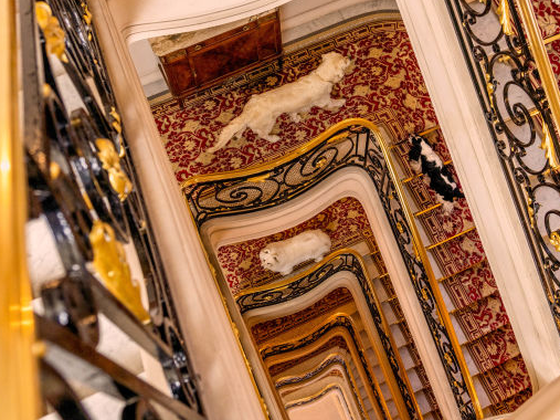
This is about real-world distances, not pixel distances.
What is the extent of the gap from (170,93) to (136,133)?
455 cm

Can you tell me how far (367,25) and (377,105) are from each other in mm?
904

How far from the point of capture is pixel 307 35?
6.93 metres

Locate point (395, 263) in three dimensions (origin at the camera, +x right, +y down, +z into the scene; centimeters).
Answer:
(129, 59, 711)

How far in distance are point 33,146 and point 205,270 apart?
1258 mm

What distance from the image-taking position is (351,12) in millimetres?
6919

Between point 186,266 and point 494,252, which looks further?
point 494,252

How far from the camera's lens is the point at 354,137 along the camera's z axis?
6.96 metres

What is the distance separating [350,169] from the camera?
7.33 metres

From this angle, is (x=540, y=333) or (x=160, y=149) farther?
(x=540, y=333)

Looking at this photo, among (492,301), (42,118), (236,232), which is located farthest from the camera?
(236,232)

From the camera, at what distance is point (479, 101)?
3.48m

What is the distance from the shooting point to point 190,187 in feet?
22.2

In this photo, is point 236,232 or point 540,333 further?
point 236,232

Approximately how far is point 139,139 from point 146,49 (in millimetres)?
3985

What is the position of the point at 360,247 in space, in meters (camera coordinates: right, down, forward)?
(1.19, 0.53, 9.46)

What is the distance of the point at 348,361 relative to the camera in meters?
12.2

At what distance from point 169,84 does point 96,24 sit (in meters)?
3.77

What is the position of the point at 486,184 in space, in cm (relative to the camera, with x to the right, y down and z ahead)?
(117, -15, 357)

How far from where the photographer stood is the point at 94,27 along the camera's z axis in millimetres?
2942

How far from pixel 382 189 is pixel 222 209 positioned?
1.81 metres

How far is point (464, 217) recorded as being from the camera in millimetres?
6019

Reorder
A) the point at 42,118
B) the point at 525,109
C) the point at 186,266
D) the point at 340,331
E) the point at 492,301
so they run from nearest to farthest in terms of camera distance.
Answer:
the point at 42,118 → the point at 186,266 → the point at 525,109 → the point at 492,301 → the point at 340,331
